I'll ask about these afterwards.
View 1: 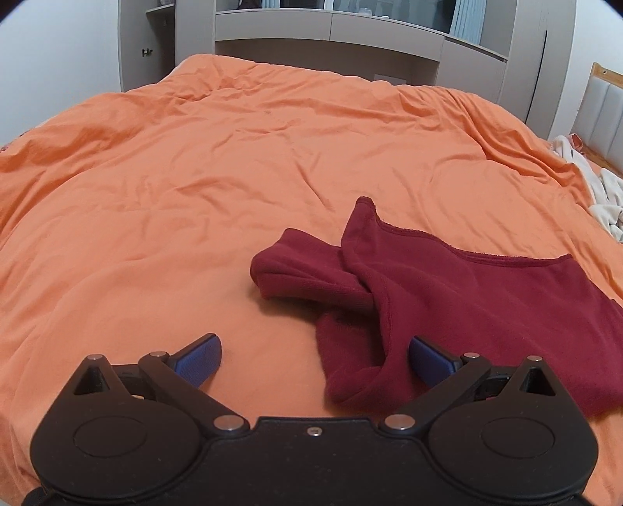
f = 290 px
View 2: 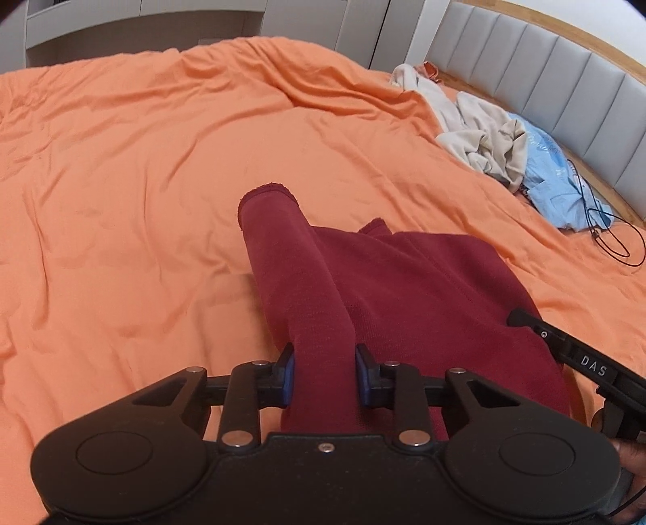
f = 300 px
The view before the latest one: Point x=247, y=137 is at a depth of 0.613m.
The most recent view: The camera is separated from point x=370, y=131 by 0.605m.
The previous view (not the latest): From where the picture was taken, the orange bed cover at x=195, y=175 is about 0.447m away.
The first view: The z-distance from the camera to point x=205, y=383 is 0.137m.
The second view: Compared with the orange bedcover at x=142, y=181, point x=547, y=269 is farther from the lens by 0.091m.
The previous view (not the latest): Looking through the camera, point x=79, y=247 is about 0.247m away.
